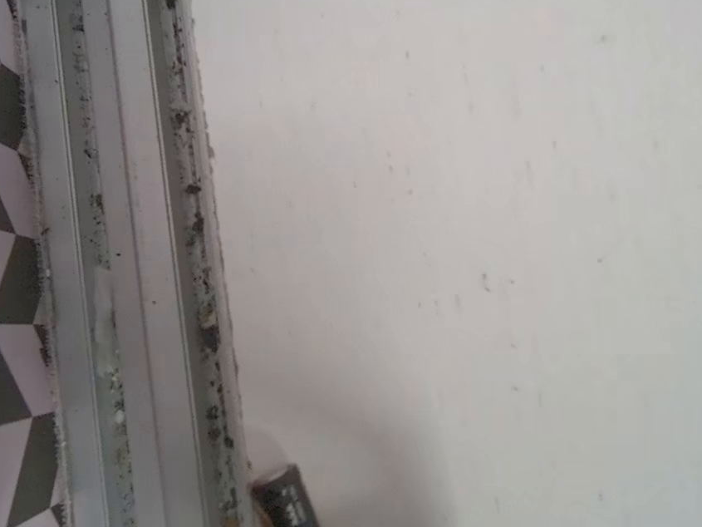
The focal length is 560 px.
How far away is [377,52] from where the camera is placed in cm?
12.5

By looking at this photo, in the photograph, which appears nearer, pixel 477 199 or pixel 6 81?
pixel 477 199

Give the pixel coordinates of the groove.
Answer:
(174, 105)

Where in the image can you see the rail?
(112, 235)

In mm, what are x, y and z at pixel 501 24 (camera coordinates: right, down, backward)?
(33, -49, -125)

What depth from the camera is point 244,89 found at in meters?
0.126

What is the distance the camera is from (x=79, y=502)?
179 millimetres

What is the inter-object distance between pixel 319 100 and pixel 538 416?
3.06 inches

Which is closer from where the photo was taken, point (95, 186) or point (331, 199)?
point (331, 199)

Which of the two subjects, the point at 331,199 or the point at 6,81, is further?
the point at 6,81

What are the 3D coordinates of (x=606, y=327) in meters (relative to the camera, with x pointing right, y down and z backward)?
(0.052, 0.012, -0.117)

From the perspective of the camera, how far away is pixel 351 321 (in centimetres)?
11.9

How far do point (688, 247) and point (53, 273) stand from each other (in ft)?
0.611

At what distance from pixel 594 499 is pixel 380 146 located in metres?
0.080

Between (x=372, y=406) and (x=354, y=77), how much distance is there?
67 millimetres

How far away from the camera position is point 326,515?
115mm

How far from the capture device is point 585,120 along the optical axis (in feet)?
0.399

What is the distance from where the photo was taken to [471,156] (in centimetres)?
12.2

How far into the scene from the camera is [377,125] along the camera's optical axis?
124 millimetres
